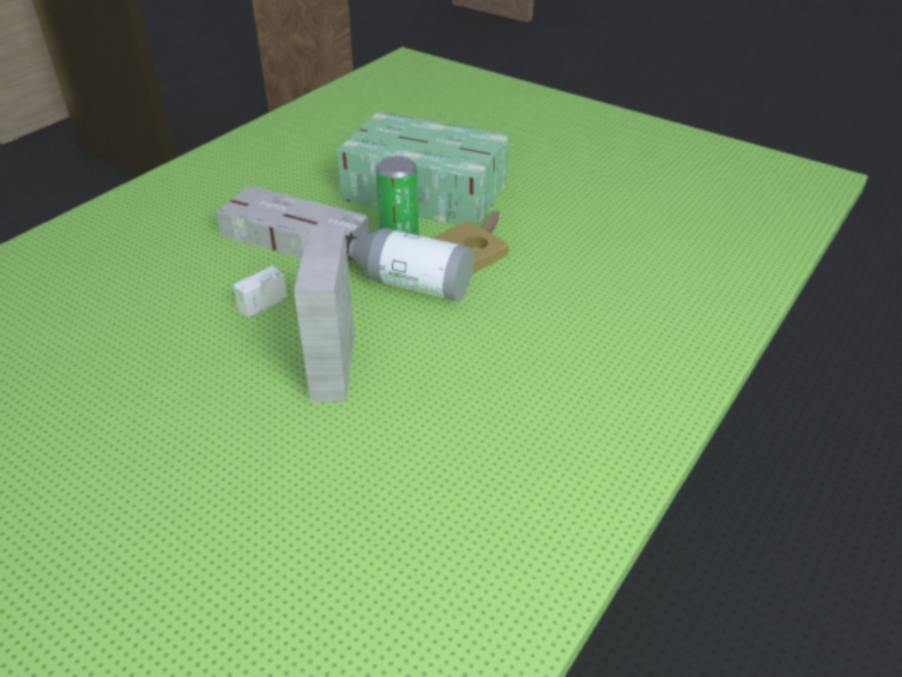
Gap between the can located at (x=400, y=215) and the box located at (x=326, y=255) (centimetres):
16.3
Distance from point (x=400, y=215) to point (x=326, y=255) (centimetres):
23.5
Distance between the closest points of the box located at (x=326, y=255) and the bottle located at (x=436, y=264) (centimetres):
9.0
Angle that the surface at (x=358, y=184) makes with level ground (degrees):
90
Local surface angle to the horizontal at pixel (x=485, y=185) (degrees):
90
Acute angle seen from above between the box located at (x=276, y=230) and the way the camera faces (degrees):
66
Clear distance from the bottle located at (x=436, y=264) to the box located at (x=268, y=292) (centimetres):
8.3
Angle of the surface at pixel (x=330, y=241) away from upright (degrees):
90
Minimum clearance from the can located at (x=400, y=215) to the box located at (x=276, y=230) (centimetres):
2.5
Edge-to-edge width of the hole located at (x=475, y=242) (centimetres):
3.4
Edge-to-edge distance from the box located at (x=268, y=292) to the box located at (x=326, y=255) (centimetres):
9.4
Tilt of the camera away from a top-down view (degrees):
50
